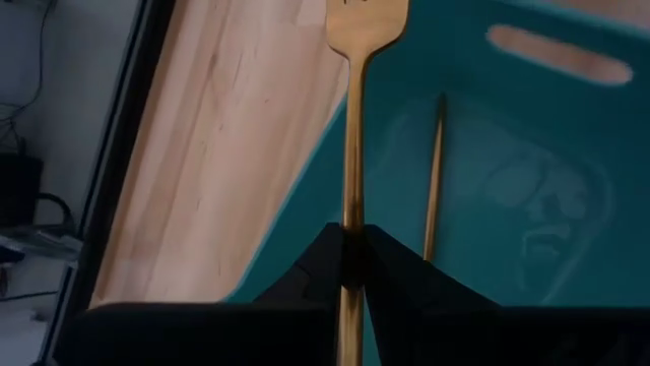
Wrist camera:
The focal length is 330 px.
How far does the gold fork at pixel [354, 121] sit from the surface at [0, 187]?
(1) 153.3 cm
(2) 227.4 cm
2
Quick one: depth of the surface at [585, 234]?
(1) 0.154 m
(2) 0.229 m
1
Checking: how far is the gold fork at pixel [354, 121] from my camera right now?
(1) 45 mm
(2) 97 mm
2
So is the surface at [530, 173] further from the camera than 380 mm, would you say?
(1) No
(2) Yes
1
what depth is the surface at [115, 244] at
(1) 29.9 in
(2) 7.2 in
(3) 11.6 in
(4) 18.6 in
3
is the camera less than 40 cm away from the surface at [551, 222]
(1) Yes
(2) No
1
